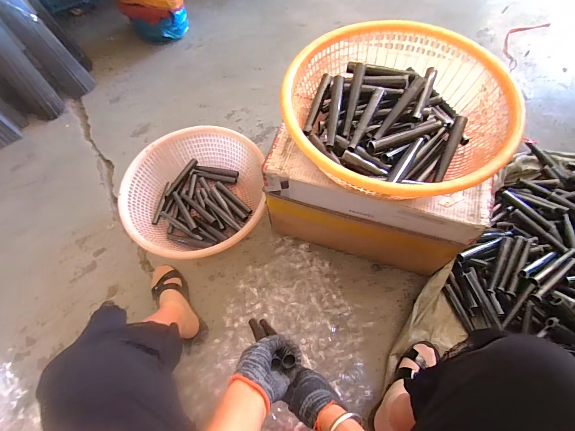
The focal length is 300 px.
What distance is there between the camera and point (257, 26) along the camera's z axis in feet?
4.436

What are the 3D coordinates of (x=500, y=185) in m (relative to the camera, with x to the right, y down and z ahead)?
(0.583, -0.080, 0.826)

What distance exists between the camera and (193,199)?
907 mm

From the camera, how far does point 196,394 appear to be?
66.1 cm

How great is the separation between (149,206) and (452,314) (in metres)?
0.889

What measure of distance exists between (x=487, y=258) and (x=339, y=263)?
1.235 ft

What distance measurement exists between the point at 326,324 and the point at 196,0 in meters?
1.486

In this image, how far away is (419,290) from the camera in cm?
77.5

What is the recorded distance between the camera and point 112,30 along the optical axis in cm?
132.9

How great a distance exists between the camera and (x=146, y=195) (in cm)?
89.3

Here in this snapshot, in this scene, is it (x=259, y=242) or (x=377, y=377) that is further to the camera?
(x=259, y=242)

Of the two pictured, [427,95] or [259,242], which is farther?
[259,242]

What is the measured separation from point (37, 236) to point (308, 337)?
854 mm

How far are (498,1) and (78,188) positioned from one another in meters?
1.762

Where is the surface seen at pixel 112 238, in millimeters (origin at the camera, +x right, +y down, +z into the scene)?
(-516, 69, 876)

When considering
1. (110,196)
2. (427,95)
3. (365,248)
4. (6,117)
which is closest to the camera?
(427,95)

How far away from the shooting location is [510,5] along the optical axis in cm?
123.6

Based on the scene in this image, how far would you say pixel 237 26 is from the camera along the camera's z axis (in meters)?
1.353

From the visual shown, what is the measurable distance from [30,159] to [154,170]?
0.501 metres

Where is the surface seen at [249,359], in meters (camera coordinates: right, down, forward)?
(-0.055, 0.206, 0.418)

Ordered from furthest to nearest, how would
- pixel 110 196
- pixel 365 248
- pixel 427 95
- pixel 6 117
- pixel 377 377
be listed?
pixel 6 117
pixel 110 196
pixel 365 248
pixel 377 377
pixel 427 95

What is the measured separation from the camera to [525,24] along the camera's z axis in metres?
1.133

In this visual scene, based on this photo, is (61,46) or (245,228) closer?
(245,228)
